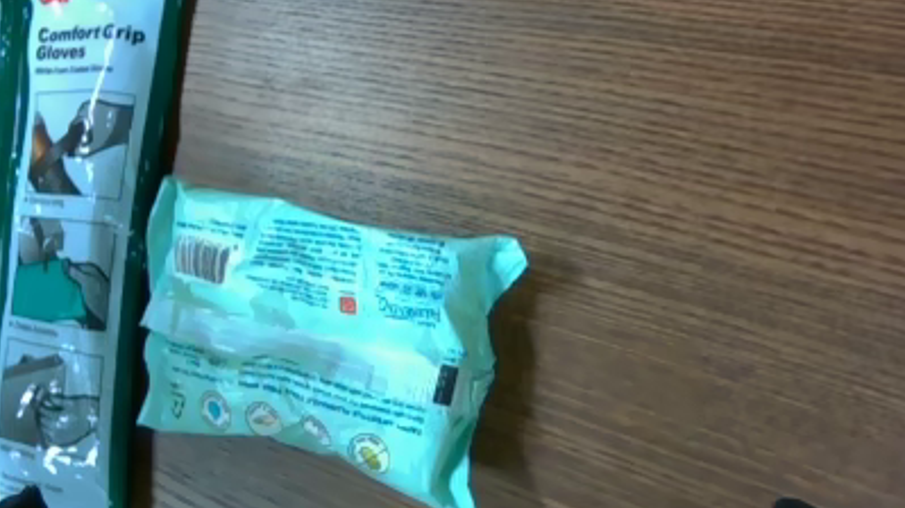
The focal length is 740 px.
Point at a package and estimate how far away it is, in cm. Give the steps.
Pixel: (318, 348)
Edges: (296, 445), (342, 220)
Span in the image = sqrt((342 - 296)^2 + (445 - 220)^2) = 230 px
Real span: about 6.7 cm
Distance = focal length * real span / span in the image = 740 * 6.7 / 230 = 21.6 cm
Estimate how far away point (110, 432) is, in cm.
26.3
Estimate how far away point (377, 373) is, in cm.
20.3
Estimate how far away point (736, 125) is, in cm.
19.6
